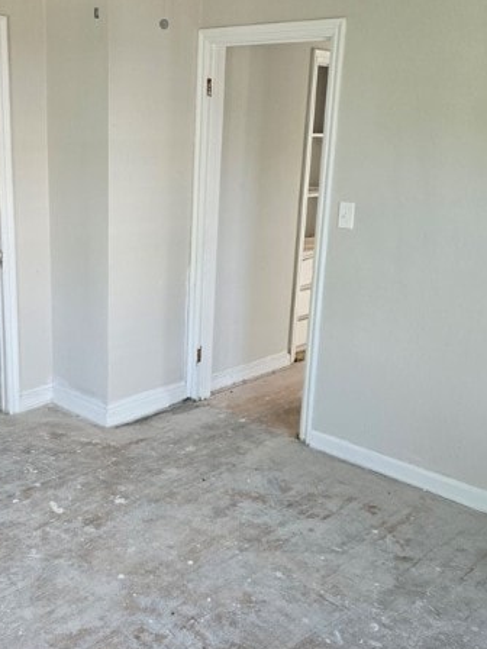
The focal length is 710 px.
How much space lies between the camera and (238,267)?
4.28m

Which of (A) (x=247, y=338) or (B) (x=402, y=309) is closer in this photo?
(B) (x=402, y=309)

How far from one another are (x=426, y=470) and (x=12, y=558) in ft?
6.03

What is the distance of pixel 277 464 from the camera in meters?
3.46

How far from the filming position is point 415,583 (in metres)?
2.62

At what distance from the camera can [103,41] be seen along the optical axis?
326 centimetres

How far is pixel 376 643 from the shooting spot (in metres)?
2.30

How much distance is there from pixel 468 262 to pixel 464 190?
11.6 inches

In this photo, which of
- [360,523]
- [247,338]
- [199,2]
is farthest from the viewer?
[247,338]

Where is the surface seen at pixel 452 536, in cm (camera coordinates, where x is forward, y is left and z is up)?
(293, -84, -86)

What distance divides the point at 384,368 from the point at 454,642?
1.28m

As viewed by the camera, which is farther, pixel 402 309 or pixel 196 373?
pixel 196 373

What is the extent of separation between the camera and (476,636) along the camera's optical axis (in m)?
2.37

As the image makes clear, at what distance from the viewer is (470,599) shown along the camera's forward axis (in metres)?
2.56

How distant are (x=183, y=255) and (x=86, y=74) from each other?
1085 mm

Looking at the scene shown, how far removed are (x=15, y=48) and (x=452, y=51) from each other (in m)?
2.06

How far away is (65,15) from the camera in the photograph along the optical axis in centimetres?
340

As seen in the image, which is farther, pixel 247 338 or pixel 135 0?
pixel 247 338

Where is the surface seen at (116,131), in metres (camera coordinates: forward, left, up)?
(3.37, 0.62, 0.94)

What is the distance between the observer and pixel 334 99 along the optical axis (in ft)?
10.6

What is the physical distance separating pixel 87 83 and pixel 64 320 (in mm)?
1270

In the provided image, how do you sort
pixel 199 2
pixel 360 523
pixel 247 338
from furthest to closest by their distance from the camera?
pixel 247 338
pixel 199 2
pixel 360 523

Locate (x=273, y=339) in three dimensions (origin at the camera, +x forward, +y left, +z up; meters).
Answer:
(4.70, -0.19, -0.10)
